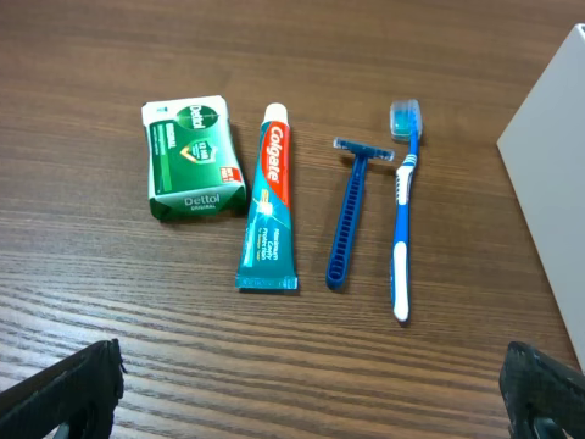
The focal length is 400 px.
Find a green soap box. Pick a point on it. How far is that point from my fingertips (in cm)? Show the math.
Where the fingertips would meet: pixel (310, 360), depth ~ 9.5 cm
Green soap box: pixel (195, 174), depth ~ 23.6 cm
Forward = object depth - fingertip depth = 23.6 - 9.5 = 14.1 cm
Right of the fingertips ~ -7.0 cm
Down from the fingertips ~ -6.1 cm
Distance = sqrt(forward**2 + right**2 + down**2) = sqrt(14.1**2 + (-7.0)**2 + (-6.1)**2) = 16.9 cm
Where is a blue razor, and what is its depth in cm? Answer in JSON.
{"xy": [366, 151], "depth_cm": 28.4}
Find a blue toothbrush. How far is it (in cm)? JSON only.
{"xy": [404, 111], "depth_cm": 32.2}
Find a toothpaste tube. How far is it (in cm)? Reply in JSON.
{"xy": [266, 272], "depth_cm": 22.4}
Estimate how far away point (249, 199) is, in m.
0.262
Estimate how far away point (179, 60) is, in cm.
34.5
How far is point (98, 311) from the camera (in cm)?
20.7
